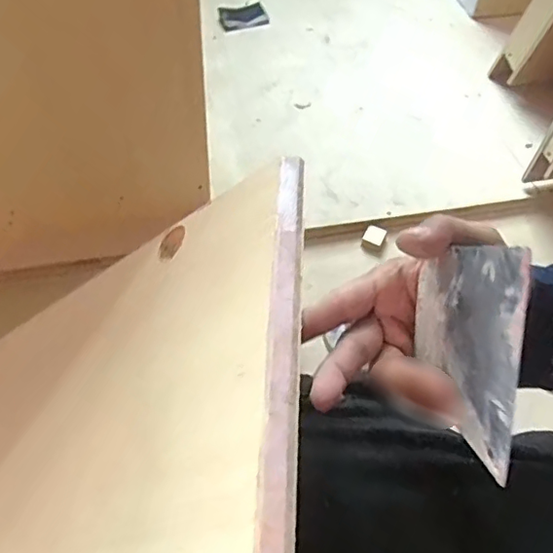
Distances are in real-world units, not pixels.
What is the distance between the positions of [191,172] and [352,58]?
0.54m

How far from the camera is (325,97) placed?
1161 mm

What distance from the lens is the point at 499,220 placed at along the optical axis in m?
1.01

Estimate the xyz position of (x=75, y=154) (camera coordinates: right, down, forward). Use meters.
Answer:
(-0.324, -0.197, 0.900)

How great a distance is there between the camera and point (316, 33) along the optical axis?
51.40 inches

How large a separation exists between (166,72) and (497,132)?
26.62 inches

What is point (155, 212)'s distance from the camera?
969 mm

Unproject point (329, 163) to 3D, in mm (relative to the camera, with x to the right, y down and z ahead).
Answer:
(98, -211, 1046)

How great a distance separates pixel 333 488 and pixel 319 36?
1.14 metres

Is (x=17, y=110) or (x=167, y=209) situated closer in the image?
(x=17, y=110)

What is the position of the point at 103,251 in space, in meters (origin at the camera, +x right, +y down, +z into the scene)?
(-0.298, -0.043, 0.967)

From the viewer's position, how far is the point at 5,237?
0.91 meters

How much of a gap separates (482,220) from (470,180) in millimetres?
87

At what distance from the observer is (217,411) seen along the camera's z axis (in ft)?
1.48

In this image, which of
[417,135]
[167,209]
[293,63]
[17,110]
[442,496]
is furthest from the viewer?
[293,63]

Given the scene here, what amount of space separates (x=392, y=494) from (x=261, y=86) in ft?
3.22

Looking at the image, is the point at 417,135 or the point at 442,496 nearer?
the point at 442,496

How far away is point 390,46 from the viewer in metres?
1.26

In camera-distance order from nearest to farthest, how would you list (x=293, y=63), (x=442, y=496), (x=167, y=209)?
(x=442, y=496)
(x=167, y=209)
(x=293, y=63)

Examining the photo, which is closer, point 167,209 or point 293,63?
point 167,209

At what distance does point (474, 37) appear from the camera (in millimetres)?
1309

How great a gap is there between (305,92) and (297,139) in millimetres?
151

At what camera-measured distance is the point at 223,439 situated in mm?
443
